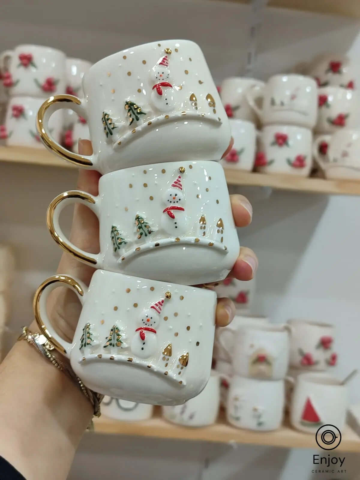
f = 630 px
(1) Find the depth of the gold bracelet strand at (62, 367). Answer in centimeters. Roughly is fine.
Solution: 37 cm
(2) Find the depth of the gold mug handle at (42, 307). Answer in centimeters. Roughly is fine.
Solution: 34 cm
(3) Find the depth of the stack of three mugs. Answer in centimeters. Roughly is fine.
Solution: 32 cm
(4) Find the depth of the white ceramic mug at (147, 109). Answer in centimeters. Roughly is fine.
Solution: 31 cm
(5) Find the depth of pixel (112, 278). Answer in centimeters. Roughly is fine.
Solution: 32 cm
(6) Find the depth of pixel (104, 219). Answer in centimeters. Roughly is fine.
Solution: 33 cm
